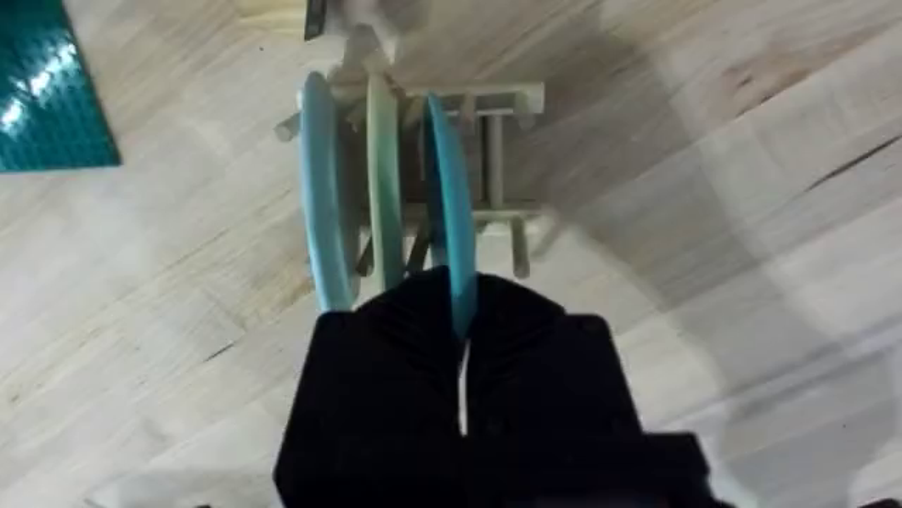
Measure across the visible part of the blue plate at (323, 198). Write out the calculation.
Actual size ≈ 1.4 cm
Opposite edges: (302, 194), (338, 190)
Size in pixels = √((338 - 302)² + (194 - 190)²) = 36 px
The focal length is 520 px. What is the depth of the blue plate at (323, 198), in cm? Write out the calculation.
Distance = focal length · actual size / size in pixels = 520 · 1.4 / 36 = 20.2 cm
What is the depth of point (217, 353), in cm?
35.9
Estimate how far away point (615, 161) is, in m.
0.28
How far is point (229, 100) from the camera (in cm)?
28.1
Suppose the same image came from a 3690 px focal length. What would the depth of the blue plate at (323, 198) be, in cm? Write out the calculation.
Distance = focal length · actual size / size in pixels = 3690 · 1.4 / 36 = 143.5 cm
